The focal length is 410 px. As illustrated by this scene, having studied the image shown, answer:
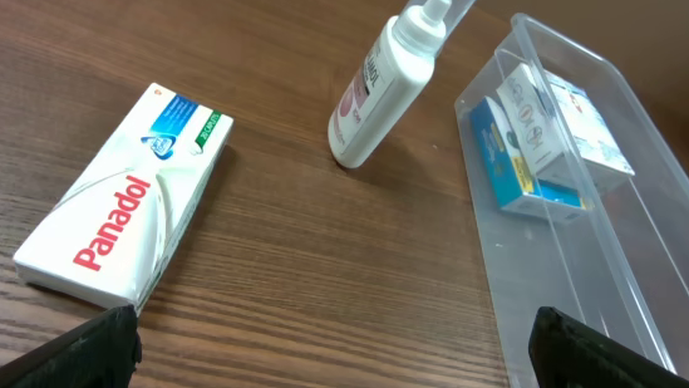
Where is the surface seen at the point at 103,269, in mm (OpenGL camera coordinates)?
(-103, -32, -172)

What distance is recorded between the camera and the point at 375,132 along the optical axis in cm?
26.5

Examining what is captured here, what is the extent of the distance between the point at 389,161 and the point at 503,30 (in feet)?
1.30

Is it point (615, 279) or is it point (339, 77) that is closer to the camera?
point (615, 279)

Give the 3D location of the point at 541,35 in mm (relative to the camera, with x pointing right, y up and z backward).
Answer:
(173, 139, -355)

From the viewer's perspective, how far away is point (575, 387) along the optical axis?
0.08 meters

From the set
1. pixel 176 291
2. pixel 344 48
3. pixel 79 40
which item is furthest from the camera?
pixel 344 48

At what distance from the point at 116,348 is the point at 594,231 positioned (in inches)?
9.18

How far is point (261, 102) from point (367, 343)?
18.1 centimetres

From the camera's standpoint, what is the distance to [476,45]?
0.52 meters

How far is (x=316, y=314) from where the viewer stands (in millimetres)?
230

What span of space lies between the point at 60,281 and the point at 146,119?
3.61 inches

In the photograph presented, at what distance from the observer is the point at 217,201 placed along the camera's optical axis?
0.24 m

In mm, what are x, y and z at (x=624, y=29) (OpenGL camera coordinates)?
(430, 253, -619)

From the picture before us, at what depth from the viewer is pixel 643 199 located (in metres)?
0.33

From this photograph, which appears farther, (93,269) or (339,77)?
(339,77)

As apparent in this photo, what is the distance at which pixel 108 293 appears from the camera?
169mm

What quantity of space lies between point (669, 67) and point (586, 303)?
2.153ft

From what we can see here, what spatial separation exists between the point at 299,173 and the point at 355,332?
109mm

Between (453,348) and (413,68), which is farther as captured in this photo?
(453,348)

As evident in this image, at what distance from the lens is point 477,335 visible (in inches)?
10.67

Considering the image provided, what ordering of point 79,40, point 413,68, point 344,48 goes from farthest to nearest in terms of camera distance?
1. point 344,48
2. point 79,40
3. point 413,68

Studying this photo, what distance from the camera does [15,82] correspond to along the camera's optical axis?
0.22 metres
